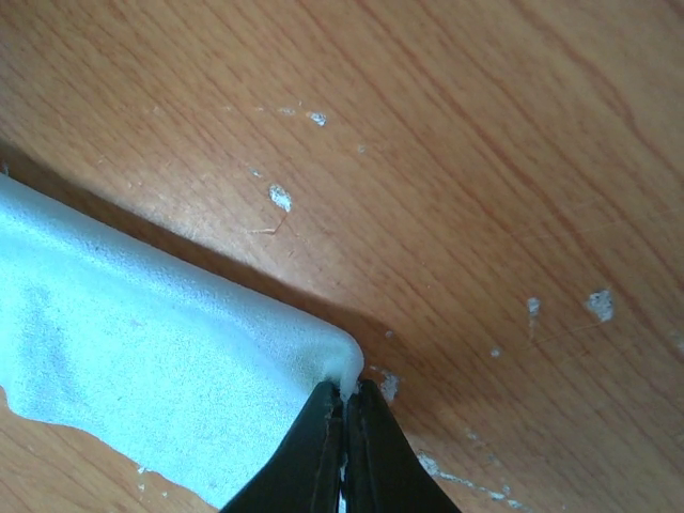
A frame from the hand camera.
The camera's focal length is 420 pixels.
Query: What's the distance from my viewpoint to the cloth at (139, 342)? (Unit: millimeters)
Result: Maybe 104 mm.
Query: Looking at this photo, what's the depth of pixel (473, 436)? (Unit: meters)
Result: Its depth is about 0.09 m.
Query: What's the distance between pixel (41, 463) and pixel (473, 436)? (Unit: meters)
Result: I get 0.13 m.
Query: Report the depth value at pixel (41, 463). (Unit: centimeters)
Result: Its depth is about 12 cm.
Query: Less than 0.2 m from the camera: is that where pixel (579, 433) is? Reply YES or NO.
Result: YES
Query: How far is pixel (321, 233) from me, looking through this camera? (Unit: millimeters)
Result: Maybe 90 mm.
